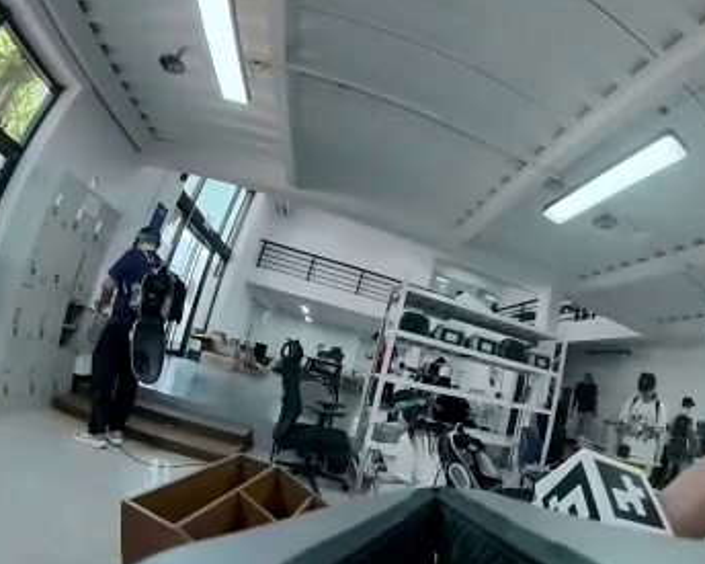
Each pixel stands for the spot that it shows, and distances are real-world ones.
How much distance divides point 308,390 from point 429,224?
226.3 cm

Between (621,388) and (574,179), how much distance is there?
395.2 centimetres

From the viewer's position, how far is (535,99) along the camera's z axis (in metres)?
1.670

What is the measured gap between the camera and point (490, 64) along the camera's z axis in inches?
63.11

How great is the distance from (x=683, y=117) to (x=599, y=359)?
4456 millimetres

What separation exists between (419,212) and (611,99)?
2.321 meters

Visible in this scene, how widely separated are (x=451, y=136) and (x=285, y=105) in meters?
1.270

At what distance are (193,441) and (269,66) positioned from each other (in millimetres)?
2964

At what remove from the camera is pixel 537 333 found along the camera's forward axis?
9.820ft

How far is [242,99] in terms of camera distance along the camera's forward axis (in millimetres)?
2055

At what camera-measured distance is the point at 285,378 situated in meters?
2.322

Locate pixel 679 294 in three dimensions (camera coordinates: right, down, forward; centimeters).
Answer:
(413.9, -3.5, 260.9)

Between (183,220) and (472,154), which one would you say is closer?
(472,154)

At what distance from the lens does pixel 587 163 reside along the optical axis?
1.905 m

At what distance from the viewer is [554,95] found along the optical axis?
157.6 cm

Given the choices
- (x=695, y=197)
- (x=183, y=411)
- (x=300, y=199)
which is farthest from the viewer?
(x=300, y=199)

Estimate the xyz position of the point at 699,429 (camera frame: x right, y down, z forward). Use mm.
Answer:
(5176, 2085, 2440)

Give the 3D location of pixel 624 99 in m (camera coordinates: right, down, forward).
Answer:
(1.434, -1.140, 1.242)

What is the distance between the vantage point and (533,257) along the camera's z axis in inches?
137.78

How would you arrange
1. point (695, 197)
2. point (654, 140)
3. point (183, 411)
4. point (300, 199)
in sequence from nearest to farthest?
point (654, 140)
point (695, 197)
point (183, 411)
point (300, 199)

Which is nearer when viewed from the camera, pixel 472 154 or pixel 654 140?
pixel 654 140

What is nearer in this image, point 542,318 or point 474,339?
point 474,339

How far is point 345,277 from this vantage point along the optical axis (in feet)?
18.859
